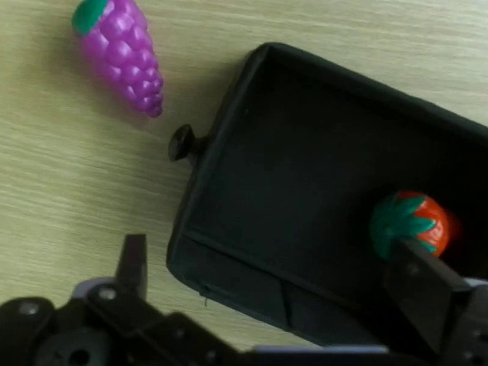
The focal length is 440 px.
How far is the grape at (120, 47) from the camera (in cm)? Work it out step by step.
Actual span ≈ 3.9 cm
Endpoints: (87, 60), (150, 36)
Span in the image = √((150 − 87)² + (60 − 36)²) = 67 px
Depth = focal length × actual span ÷ span in the image = 440 × 3.9 ÷ 67 = 25.6 cm
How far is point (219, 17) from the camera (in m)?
0.28
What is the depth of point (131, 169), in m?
0.31
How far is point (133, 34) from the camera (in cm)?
24.6
